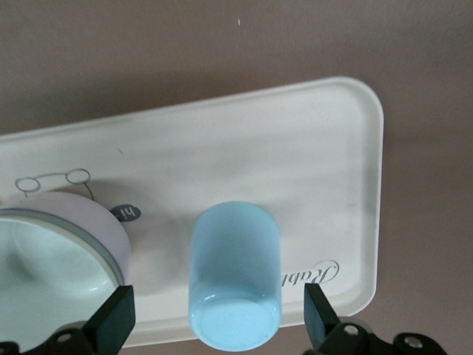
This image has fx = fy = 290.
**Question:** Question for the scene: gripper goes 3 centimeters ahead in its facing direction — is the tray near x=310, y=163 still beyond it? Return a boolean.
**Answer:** True

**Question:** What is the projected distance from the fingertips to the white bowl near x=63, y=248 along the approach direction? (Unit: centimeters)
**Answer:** 6 centimeters or so.

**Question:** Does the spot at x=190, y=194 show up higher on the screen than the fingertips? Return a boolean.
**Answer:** True.

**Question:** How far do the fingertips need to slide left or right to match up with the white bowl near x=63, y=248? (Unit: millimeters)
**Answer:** Something like 129 millimeters left.

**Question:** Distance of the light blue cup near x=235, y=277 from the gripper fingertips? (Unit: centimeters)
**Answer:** 1 centimeter in a straight line.

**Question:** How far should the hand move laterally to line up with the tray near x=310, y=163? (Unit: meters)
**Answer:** Around 0.06 meters right.

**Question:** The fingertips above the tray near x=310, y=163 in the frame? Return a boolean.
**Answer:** False.

